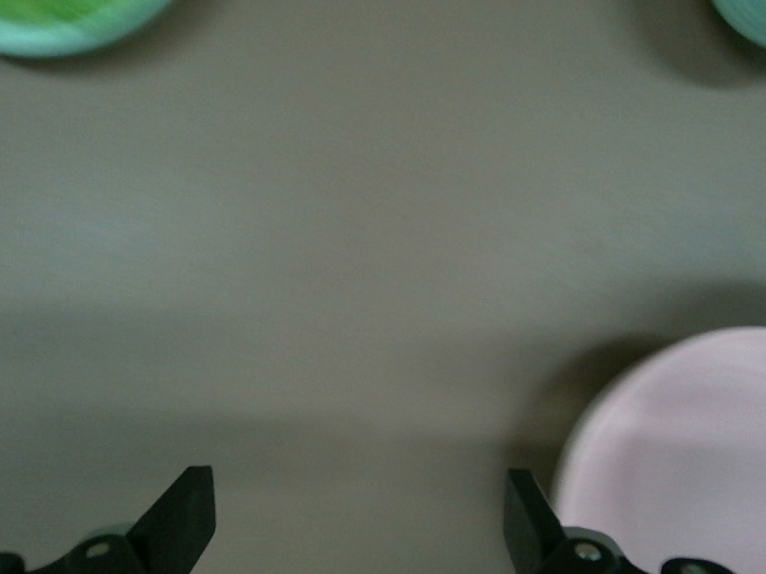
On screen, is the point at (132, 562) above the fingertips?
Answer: No.
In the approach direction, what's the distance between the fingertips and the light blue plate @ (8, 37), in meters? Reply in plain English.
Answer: The along-axis distance from the fingertips to the light blue plate @ (8, 37) works out to 0.111 meters.
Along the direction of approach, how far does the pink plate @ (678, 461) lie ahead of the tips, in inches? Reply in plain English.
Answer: Depth-wise, along the approach, the pink plate @ (678, 461) lies in front of the fingers by 4.5 inches.
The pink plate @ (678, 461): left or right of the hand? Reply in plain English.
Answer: The pink plate @ (678, 461) is positioned to the gripper's right.
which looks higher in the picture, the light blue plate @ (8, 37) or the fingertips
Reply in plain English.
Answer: The light blue plate @ (8, 37) is higher in the picture.
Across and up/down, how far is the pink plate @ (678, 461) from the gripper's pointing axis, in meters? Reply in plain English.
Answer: Aligning the claw with the pink plate @ (678, 461) in the gripper's frame takes 0.176 meters right and 0.034 meters down.
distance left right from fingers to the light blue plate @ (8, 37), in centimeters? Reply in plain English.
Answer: Lining my fingers up with the light blue plate @ (8, 37) takes a sideways move of 19.0 centimeters left.
